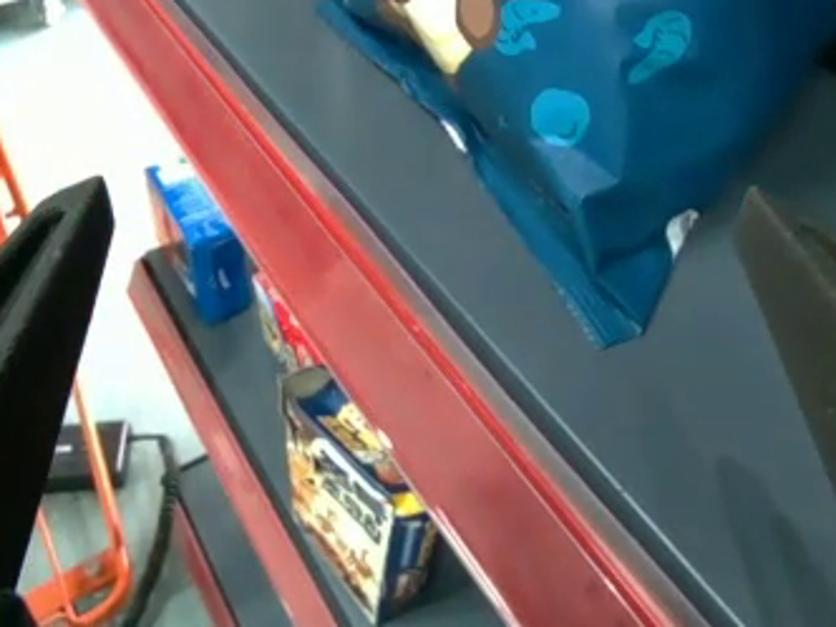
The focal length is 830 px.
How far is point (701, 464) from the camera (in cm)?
22.0
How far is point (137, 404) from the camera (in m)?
1.163
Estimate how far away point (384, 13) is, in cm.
32.2
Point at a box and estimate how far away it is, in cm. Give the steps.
Position in the image: (361, 512)
Opposite edges: (283, 393), (417, 594)
Size in pixels = √((417 - 283)² + (594 - 393)²) = 242 px
Actual size ≈ 16.5 cm
Distance from the camera = focal length × actual size / size in pixels = 830 × 16.5 / 242 = 56.6 cm
